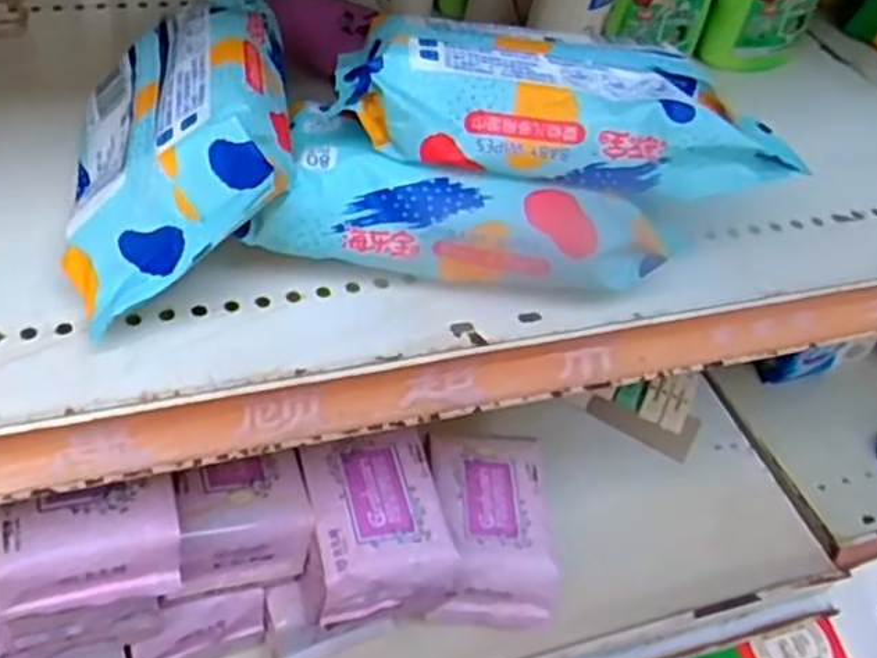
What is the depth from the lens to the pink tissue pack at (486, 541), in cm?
55.7
